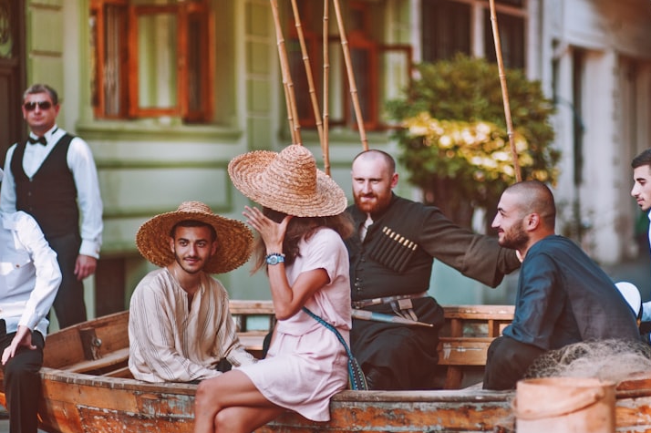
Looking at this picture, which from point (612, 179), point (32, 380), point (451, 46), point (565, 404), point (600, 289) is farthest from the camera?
point (612, 179)

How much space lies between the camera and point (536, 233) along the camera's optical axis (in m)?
5.81

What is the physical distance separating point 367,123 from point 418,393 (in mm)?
10253

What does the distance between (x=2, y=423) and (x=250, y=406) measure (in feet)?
11.5

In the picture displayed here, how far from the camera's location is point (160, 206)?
12.7 metres

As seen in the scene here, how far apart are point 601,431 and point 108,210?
799 cm

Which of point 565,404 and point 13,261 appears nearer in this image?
point 565,404

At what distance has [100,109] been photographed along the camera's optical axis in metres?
12.3

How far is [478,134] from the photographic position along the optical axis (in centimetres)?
1391

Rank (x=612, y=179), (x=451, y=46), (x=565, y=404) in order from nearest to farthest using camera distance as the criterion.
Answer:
(x=565, y=404)
(x=451, y=46)
(x=612, y=179)

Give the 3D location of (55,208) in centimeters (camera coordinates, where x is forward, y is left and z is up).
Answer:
(896, 164, 5)

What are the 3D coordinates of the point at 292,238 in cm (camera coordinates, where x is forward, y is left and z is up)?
(590, 13, -9)

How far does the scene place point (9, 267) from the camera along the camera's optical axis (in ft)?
23.0

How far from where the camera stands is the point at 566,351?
5502 millimetres

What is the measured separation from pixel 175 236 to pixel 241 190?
42 centimetres

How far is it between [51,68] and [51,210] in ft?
8.47

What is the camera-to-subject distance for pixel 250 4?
13.8 m

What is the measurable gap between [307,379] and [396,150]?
11003 millimetres

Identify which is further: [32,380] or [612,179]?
[612,179]

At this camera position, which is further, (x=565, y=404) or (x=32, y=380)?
(x=32, y=380)

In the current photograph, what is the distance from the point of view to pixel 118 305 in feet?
40.9

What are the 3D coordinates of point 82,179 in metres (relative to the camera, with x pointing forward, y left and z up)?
(9.01, 1.49, 0.23)

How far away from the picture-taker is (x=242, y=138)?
1375 centimetres
